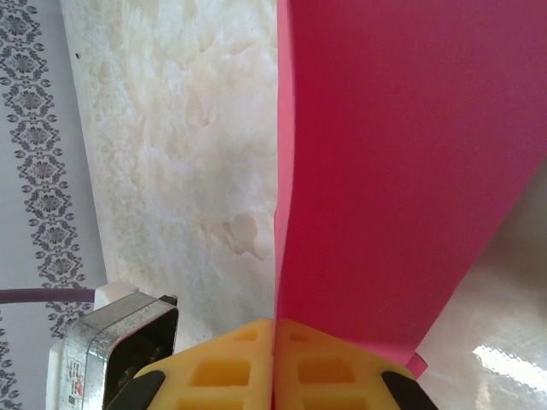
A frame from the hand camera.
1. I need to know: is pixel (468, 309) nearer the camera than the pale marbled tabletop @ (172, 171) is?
yes
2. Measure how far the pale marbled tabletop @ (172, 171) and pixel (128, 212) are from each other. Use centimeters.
17 cm
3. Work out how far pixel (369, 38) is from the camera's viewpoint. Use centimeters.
9 cm
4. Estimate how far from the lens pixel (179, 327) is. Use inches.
13 in
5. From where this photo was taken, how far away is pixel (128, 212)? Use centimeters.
41 cm
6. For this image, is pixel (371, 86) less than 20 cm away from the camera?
yes
